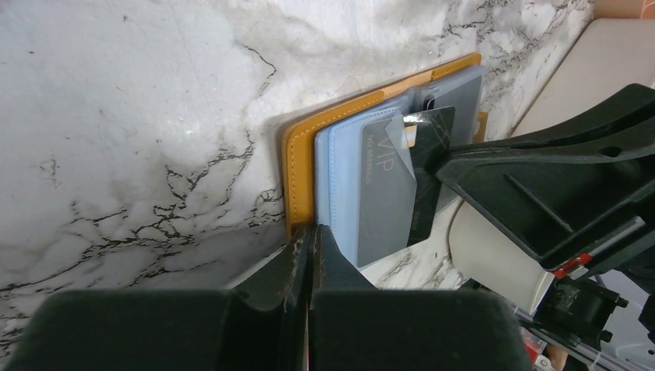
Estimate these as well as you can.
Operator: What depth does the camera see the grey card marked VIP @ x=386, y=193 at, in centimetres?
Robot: 17.1 cm
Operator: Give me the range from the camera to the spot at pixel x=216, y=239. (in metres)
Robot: 0.122 m
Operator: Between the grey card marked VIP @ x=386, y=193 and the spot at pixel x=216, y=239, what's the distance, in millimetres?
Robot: 87 mm
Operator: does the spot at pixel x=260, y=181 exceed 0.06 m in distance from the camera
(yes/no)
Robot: Yes
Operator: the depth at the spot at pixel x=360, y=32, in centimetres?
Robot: 13.3 cm
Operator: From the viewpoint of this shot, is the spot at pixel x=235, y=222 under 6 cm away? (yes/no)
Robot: No
